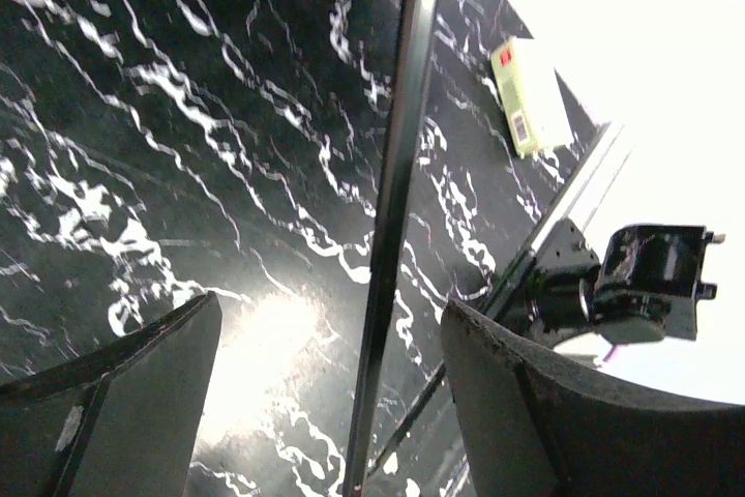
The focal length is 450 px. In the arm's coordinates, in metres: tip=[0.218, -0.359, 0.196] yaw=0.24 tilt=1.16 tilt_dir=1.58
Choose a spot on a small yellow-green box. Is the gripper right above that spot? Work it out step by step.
Small yellow-green box: at (526, 78)
Spot straight below the gripper: (208, 330)
Error right in the picture ~ 0.292 m
Error up in the picture ~ 0.259 m
Picture right, in the arm's axes = (cos(yaw), sin(yaw)) = (cos(0.24), sin(0.24)) = (0.971, 0.238)
Picture up, in the arm's axes = (-sin(yaw), cos(yaw)) = (-0.238, 0.971)
Move = error right * picture right + error up * picture up = 0.292 * (0.971, 0.238) + 0.259 * (-0.238, 0.971) = (0.222, 0.321) m
Target = tip + move = (0.218, -0.359) + (0.222, 0.321) = (0.440, -0.038) m
Length of the move = sqrt(0.222**2 + 0.321**2) = 0.390 m
Lined up (within 0.02 m)? 0.390 >= 0.02, so no
